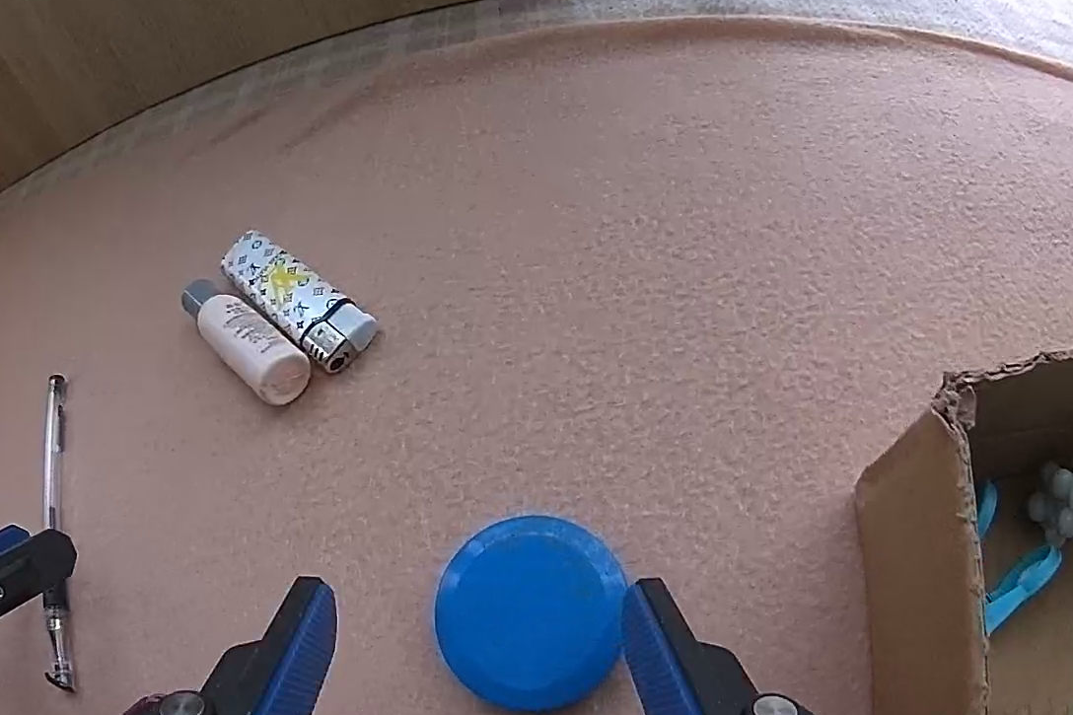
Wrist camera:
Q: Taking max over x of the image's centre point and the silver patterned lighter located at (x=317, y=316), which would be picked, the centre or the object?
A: the centre
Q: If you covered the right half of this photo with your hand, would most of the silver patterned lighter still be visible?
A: yes
